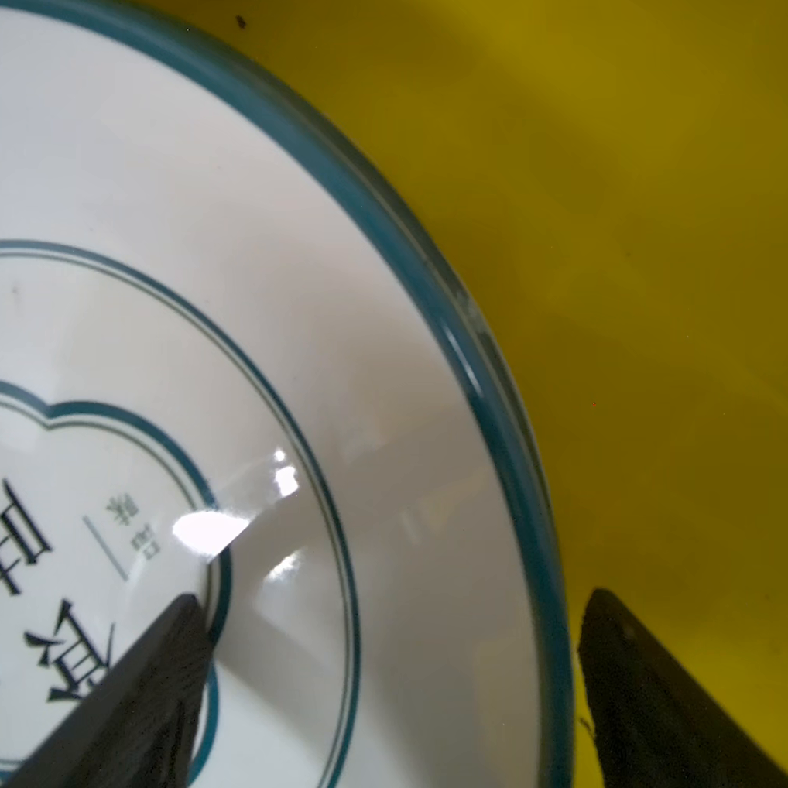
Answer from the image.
Are the fingers to the right of the yellow plastic bin at [760, 121]?
No
in the picture, is the yellow plastic bin at [760, 121] down or up relative to the plate at [90, 360]?
Up
The yellow plastic bin at [760, 121] is the target. Which way does the plate at [90, 360] have to move in the image to reach it, right or left?
Right
